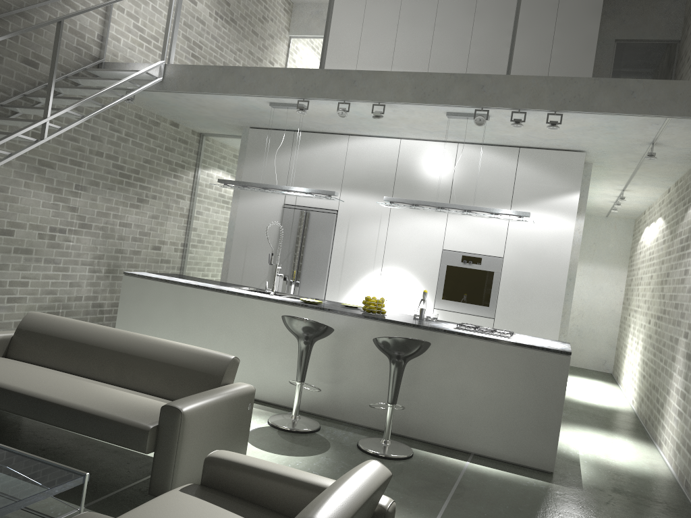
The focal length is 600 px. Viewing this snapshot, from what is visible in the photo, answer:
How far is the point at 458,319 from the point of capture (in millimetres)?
6913

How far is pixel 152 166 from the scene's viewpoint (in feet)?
26.5

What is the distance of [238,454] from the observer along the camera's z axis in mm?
2595

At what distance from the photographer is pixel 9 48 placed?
586 centimetres

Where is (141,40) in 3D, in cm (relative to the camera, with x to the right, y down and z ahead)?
(-257, -276, 755)

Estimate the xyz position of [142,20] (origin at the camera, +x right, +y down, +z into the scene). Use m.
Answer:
(-2.55, -3.00, 7.52)

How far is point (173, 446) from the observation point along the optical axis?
10.5ft

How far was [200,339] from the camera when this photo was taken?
5868 mm

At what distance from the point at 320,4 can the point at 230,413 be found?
30.1 feet

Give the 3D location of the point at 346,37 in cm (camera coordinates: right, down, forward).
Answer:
(2, -365, 986)

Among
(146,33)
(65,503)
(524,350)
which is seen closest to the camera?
(65,503)

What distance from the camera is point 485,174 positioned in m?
6.89

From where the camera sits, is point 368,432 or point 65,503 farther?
point 368,432

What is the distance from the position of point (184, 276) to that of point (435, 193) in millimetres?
3074

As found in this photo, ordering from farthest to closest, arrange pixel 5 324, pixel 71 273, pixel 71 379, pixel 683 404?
1. pixel 71 273
2. pixel 5 324
3. pixel 683 404
4. pixel 71 379

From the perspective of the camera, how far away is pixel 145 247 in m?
8.17

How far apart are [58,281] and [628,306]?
29.7ft

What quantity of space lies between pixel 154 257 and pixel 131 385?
15.2 ft

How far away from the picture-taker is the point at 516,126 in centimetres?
536

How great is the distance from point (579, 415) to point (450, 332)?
10.3 feet

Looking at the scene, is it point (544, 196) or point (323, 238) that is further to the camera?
point (323, 238)

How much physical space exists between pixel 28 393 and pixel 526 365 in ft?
11.7

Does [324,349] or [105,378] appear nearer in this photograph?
[105,378]
